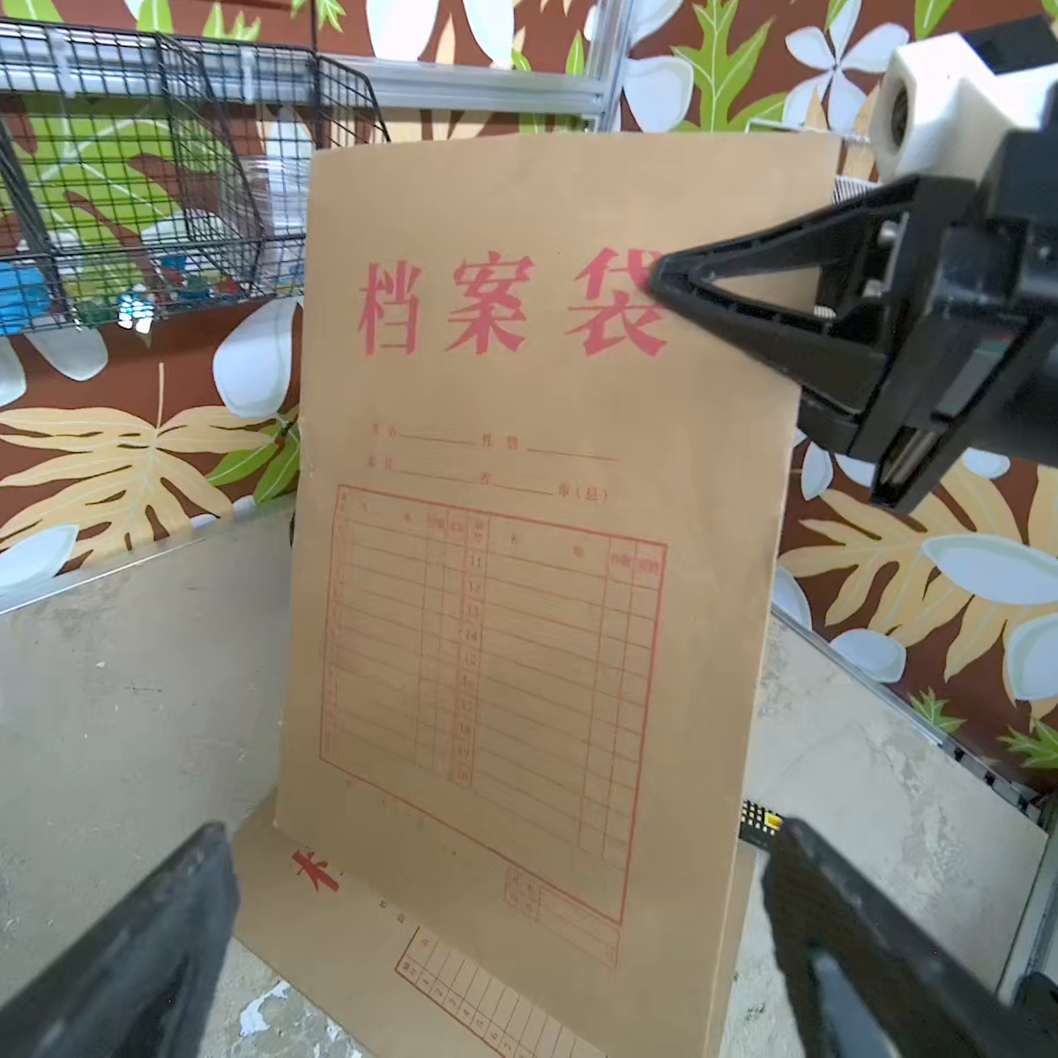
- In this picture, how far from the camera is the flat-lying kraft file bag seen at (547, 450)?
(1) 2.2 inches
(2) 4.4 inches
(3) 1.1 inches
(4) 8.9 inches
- (4)
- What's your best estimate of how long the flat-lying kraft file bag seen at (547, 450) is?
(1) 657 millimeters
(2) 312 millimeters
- (2)
